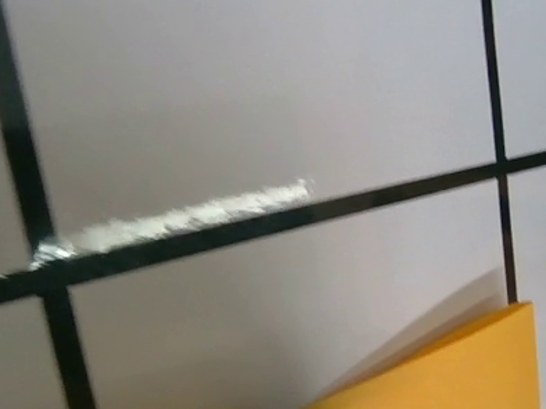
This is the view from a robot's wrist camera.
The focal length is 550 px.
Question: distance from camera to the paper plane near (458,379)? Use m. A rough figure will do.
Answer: It's 0.12 m away.

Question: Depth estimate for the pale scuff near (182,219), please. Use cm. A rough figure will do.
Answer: It's roughly 9 cm from the lens.

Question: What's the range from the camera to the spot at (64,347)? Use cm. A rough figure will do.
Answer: 8 cm or so.

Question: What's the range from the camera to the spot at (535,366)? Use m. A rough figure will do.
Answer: Estimated at 0.13 m.

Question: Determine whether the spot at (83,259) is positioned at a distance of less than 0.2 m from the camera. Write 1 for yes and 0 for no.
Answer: 1

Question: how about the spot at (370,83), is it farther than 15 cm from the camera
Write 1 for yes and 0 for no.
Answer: 0

